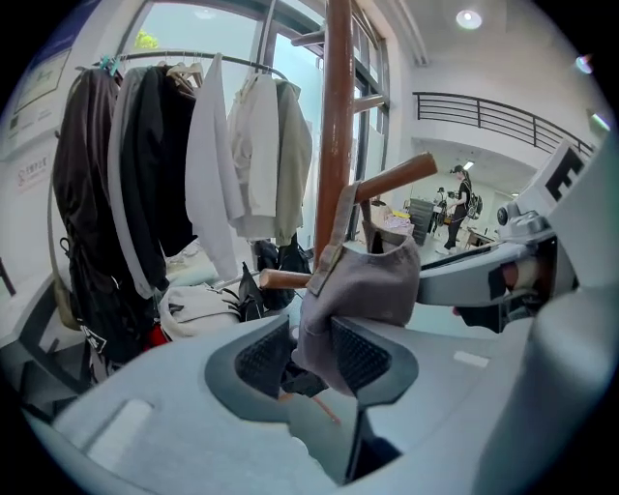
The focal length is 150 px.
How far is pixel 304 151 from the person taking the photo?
18.92 inches

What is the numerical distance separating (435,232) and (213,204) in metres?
3.485

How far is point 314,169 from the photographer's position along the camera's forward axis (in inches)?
54.55

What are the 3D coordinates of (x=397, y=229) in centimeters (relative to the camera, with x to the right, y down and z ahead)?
(120.5, -23.5, 178.7)

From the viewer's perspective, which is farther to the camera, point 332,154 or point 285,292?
point 285,292

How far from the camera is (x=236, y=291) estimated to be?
917 mm

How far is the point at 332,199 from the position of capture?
0.474ft

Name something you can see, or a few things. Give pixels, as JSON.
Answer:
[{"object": "cap", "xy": [364, 281]}]

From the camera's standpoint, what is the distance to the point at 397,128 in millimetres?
1915

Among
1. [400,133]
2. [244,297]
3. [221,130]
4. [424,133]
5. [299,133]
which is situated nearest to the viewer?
[221,130]

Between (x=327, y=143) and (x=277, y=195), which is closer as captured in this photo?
(x=327, y=143)

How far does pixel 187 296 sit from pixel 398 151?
10.778 ft

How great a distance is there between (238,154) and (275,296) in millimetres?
752

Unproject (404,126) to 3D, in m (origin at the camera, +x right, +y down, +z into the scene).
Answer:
(1.802, -2.275, 1.974)

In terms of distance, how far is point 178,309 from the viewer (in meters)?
0.454

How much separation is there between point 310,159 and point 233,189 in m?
0.317

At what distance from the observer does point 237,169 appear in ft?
1.515

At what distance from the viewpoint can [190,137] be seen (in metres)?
0.265
